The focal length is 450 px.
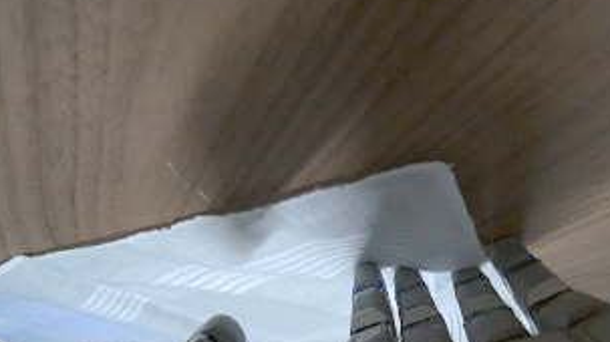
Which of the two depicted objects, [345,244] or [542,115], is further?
[345,244]

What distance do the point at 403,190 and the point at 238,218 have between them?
0.061 metres

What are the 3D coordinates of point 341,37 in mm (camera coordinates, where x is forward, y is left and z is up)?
(100, -8, 25)

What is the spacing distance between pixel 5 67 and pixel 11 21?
16mm

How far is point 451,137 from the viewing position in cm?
12.4

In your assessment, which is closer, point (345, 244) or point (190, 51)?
point (190, 51)

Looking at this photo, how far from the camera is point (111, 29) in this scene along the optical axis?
0.104m

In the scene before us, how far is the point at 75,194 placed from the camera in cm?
16.4

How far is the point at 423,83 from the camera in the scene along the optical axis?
108 mm

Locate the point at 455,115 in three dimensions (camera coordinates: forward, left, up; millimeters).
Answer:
(116, -40, 13)

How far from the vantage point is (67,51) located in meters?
0.110

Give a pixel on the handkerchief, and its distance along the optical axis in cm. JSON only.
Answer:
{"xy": [226, 266], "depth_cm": 19.2}

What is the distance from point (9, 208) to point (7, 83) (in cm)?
7.3

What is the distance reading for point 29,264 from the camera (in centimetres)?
21.6

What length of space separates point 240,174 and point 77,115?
45 millimetres

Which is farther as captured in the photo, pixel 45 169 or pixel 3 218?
pixel 3 218

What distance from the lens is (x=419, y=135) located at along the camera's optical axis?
12.4 cm

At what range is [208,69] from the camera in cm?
11.1
